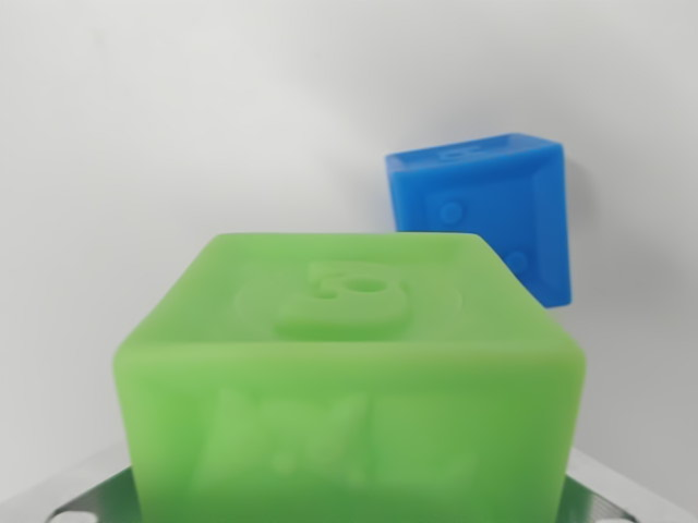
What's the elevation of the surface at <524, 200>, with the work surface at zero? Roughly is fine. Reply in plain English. Relative to the work surface, the height of the surface at <524, 200> is 49 millimetres.
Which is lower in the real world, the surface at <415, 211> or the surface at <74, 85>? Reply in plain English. The one that's lower is the surface at <74, 85>.
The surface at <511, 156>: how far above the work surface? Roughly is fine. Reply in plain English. Relative to the work surface, the height of the surface at <511, 156> is 49 millimetres.
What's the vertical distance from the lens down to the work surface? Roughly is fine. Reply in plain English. The lens's height over the work surface is 227 millimetres.
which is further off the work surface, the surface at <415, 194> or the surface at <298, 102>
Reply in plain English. Of the surface at <415, 194> and the surface at <298, 102>, the surface at <415, 194> is higher.
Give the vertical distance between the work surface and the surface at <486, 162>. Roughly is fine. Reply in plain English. Measured up from the work surface, the surface at <486, 162> is at 49 millimetres.
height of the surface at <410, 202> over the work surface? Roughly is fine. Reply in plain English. Measured up from the work surface, the surface at <410, 202> is at 50 millimetres.
